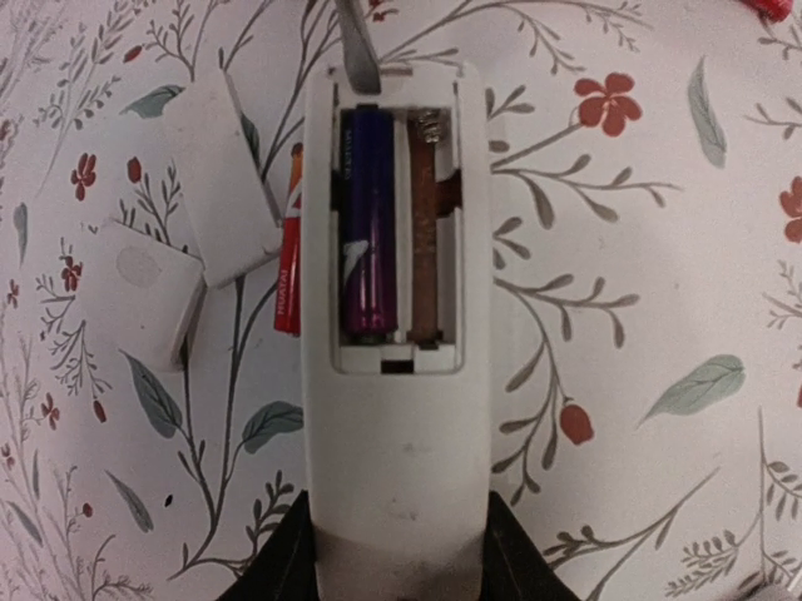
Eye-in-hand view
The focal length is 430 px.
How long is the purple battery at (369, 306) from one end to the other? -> Roughly 1.7 inches.
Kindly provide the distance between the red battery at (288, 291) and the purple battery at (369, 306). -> Roughly 1.1 inches.
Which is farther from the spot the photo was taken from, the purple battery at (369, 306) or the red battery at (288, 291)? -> The red battery.
